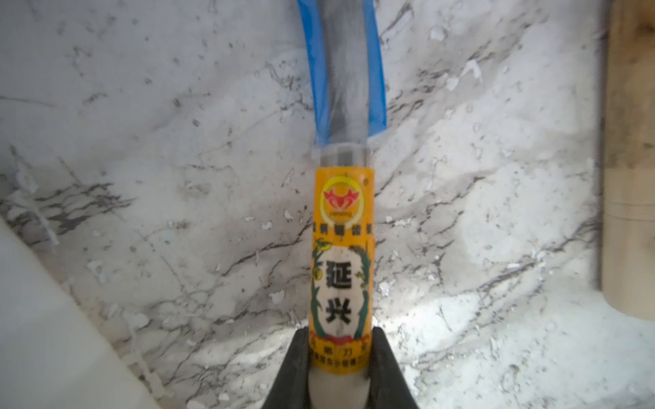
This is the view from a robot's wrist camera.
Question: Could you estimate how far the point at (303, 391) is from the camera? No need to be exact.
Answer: Looks like 6cm.

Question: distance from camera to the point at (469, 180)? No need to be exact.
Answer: About 10cm from the camera.

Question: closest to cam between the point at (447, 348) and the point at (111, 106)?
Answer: The point at (111, 106) is closer.

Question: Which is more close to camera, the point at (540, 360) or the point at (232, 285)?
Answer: The point at (232, 285) is nearer.

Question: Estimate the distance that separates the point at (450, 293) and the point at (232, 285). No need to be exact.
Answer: That's roughly 10cm.

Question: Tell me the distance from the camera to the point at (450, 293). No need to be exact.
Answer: Somewhere near 11cm.

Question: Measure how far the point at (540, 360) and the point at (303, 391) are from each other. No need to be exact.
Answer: roughly 14cm

